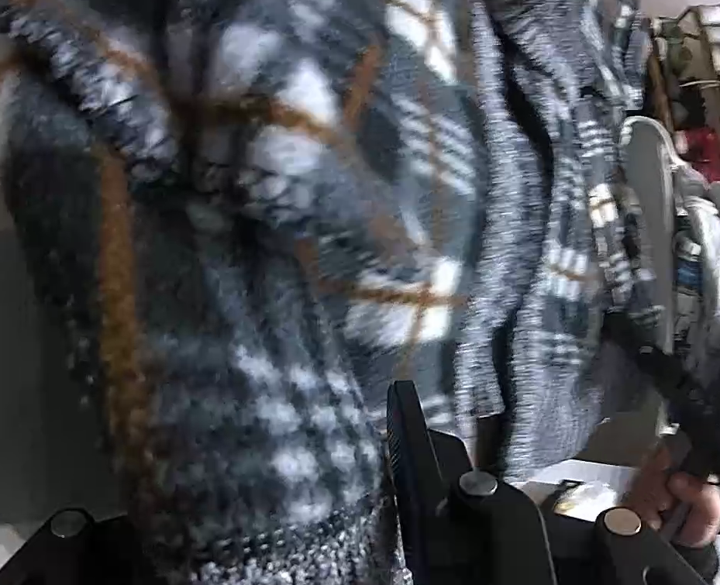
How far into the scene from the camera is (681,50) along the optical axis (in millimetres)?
1170

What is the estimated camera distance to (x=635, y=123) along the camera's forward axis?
409mm

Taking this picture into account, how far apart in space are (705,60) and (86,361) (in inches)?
67.52

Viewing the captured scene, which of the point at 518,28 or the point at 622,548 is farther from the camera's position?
the point at 518,28

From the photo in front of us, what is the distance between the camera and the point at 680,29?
116.1 cm

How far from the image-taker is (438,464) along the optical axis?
0.278 feet

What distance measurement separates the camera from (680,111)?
1.198 metres

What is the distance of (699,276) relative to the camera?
1.260ft

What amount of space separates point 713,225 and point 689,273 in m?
0.061

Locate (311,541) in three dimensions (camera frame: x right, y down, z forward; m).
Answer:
(-0.007, 0.040, 0.069)

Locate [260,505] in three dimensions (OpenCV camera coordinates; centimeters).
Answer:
(-1.5, 3.2, 6.6)

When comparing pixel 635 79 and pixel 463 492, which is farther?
pixel 635 79

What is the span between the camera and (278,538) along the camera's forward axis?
0.214ft

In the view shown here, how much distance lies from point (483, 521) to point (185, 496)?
0.149 feet

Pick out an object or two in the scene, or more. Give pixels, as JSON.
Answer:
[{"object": "plaid fleece jacket", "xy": [250, 151]}]

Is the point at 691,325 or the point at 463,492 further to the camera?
the point at 691,325

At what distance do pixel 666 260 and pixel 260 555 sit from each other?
1.533ft

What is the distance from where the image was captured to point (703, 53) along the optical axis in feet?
3.580
